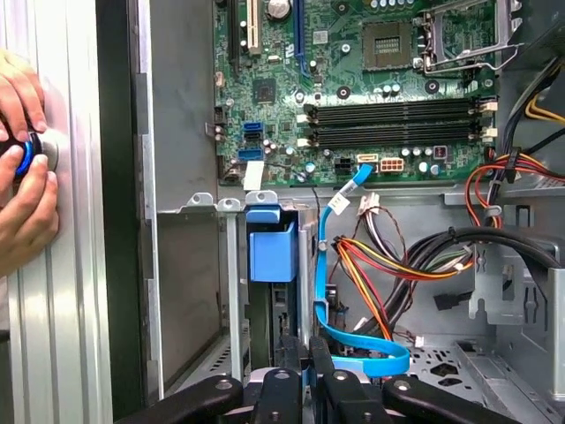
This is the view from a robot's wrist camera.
If the goal is to get the processor chip at 387,41 farther from the photo's vertical midline, should I tap its left or right side?
=> left
Should a centred tool travel away from or towards the right side of the frame to grab the processor chip at 387,41?
=> towards
